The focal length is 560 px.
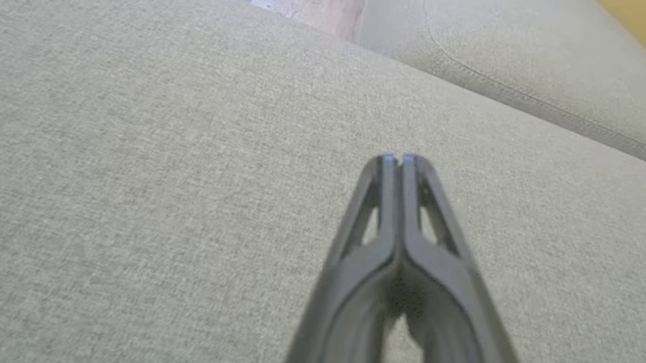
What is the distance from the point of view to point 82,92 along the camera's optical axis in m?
0.255

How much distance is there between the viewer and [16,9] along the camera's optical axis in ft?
0.955

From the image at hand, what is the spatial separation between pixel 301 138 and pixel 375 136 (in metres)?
0.048

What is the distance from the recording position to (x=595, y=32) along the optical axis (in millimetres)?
881

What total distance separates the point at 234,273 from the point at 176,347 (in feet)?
0.111

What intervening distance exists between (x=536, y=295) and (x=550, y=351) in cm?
2.9

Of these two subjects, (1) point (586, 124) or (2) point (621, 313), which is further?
(1) point (586, 124)

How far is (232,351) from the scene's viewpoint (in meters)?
0.185

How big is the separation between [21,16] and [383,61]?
24.3 cm

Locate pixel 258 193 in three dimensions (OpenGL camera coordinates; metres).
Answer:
(-0.026, -0.005, -0.241)

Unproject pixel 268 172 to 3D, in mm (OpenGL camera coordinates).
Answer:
(-23, 4, -252)

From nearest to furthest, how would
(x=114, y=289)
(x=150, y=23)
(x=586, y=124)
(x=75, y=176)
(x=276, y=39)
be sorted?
(x=114, y=289), (x=75, y=176), (x=150, y=23), (x=276, y=39), (x=586, y=124)

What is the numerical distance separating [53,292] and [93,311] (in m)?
0.013

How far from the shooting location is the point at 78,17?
1.005ft

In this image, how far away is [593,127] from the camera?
63.6cm

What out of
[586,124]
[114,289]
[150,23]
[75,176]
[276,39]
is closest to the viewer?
[114,289]

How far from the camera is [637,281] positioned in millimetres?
285

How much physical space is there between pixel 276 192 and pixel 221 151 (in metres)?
0.032

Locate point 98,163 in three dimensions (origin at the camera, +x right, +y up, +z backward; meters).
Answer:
(-0.085, 0.007, -0.224)

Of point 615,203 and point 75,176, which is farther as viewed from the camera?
point 615,203

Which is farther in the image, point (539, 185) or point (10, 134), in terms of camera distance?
point (539, 185)

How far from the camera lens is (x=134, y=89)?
0.269 m

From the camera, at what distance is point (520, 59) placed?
25.56 inches
